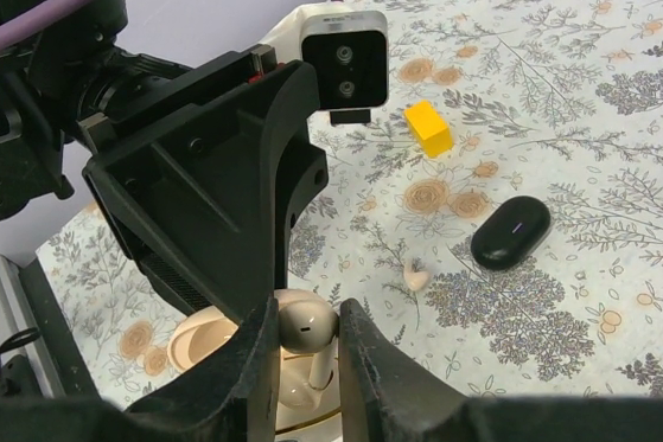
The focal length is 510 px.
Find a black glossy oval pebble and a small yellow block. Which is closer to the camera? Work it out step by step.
Black glossy oval pebble: at (509, 231), depth ≈ 37.3 cm
Small yellow block: at (426, 128), depth ≈ 46.6 cm
Comparison: 37.3 < 46.6
Closer to the camera: black glossy oval pebble
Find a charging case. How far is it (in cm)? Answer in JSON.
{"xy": [201, 339], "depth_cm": 16.0}
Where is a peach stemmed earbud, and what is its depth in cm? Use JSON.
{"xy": [306, 319], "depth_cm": 14.0}
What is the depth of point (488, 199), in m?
0.424
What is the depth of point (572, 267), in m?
0.363
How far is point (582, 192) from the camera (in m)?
0.394
